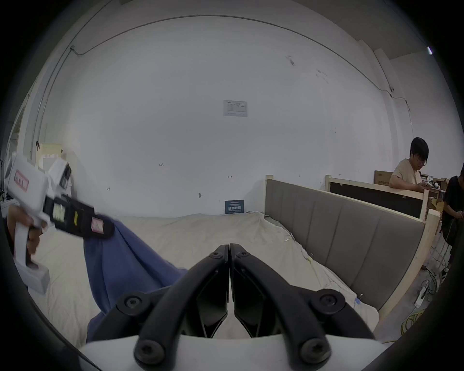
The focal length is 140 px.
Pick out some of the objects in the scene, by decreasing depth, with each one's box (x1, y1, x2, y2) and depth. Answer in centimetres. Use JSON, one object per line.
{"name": "dark rectangular sign", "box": [225, 200, 244, 214], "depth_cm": 124.8}
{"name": "white paper notice", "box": [224, 100, 247, 117], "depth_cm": 112.6}

